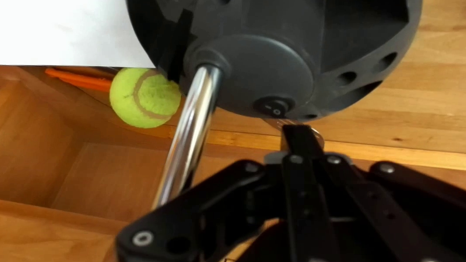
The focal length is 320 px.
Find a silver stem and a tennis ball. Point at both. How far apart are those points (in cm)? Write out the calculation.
Silver stem: at (184, 154), depth ≈ 12.8 cm
Tennis ball: at (145, 95), depth ≈ 27.3 cm
Gap in the image plane ≈ 6.4 cm
Depth gap = 27.3 - 12.8 = 14.5 cm
Total distance = sqrt(gap in the image plane^2 + depth gap^2) = sqrt(6.4^2 + 14.5^2) = 15.8 cm
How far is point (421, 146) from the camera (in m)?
0.337
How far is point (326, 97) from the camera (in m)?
0.177
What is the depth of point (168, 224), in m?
0.090
